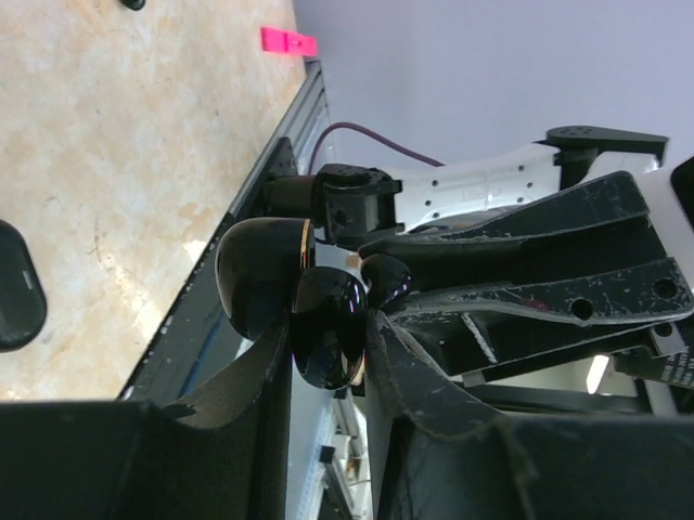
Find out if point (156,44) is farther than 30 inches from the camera No.
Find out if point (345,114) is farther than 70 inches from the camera No.
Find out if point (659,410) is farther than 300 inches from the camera No.
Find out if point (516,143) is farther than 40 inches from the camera No.
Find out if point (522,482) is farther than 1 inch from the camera Yes.
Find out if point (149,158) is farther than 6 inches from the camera Yes.
